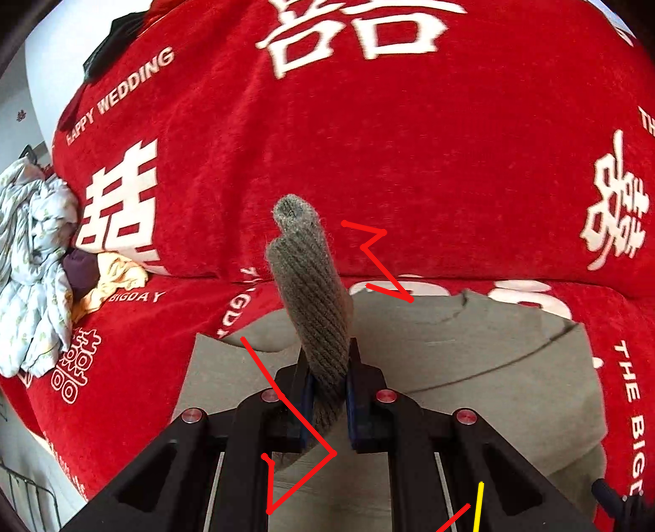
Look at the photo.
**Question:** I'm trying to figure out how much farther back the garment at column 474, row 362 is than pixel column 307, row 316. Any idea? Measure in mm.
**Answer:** About 147 mm

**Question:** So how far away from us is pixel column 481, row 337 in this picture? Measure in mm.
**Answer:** About 250 mm

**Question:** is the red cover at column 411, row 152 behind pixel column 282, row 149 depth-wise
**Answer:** No

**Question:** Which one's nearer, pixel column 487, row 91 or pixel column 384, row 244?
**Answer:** Pixel column 487, row 91

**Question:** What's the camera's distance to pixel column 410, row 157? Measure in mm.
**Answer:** About 245 mm

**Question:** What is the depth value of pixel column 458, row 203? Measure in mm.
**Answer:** About 251 mm

